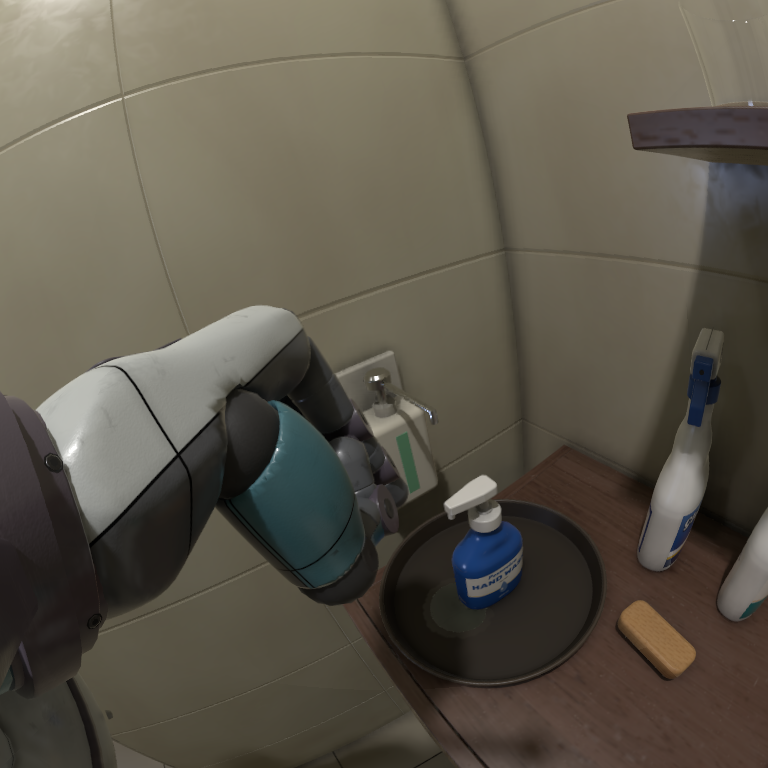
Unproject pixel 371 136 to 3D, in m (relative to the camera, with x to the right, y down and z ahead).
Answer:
(-0.015, -0.292, 0.396)

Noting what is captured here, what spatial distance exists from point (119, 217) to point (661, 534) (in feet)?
2.084

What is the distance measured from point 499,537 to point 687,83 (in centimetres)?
48.2

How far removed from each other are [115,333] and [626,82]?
0.588 meters

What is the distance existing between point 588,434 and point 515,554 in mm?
274

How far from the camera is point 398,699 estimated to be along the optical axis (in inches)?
31.99

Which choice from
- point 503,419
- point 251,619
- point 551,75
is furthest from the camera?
point 503,419

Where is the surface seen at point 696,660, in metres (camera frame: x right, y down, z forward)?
(0.307, 0.272, 0.224)

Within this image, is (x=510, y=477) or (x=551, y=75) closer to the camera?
(x=551, y=75)

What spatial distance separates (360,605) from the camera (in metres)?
0.450

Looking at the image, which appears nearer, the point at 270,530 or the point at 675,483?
the point at 270,530

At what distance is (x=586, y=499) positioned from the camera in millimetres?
472

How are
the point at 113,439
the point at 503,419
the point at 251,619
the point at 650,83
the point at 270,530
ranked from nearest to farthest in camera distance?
the point at 113,439, the point at 270,530, the point at 650,83, the point at 251,619, the point at 503,419

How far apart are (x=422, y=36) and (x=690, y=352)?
52.2 centimetres

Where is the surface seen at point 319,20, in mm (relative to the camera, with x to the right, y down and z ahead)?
(-76, -430, 314)

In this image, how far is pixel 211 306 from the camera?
37.2cm

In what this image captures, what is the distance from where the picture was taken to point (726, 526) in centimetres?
34.1

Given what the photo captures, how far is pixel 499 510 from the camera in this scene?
13.06 inches

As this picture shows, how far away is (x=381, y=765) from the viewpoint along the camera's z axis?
2.375ft

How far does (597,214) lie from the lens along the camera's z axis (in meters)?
0.380

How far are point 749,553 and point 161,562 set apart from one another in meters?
0.429

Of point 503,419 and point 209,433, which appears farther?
point 503,419

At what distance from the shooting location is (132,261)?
1.043 ft
